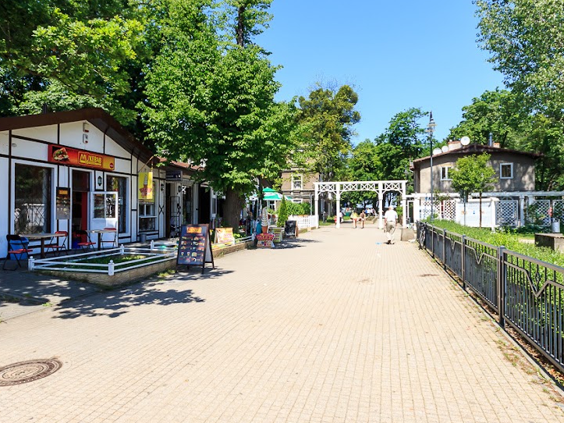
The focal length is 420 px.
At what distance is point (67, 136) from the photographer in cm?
1509

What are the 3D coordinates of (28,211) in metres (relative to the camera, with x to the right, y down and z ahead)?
(-8.03, -0.03, 13.74)

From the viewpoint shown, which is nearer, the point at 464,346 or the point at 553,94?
the point at 464,346

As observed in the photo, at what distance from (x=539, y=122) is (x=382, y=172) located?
3047cm

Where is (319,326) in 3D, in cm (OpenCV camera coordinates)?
(57, 173, 638)

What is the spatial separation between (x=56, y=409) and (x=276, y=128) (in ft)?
47.7

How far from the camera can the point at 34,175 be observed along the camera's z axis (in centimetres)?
1398

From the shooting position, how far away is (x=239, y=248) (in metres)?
17.9

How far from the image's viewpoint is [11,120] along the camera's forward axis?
12.2 metres

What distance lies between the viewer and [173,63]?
1983cm

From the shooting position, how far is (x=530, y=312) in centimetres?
493

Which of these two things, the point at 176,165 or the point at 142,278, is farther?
the point at 176,165

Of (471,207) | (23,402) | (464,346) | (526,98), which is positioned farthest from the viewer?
(471,207)

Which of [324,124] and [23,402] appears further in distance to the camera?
[324,124]

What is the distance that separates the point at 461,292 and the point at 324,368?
5.27 meters

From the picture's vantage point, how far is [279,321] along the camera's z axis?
6.71 m

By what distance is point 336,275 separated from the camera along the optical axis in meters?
11.2

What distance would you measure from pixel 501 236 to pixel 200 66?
1451 centimetres

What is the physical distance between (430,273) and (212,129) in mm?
10204

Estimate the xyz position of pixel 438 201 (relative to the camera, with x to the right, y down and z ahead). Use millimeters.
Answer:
(11822, -749, 31169)

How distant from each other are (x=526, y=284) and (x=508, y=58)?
2115 centimetres

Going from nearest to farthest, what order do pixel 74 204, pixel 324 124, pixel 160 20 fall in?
pixel 74 204 < pixel 160 20 < pixel 324 124

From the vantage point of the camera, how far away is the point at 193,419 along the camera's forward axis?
360 cm
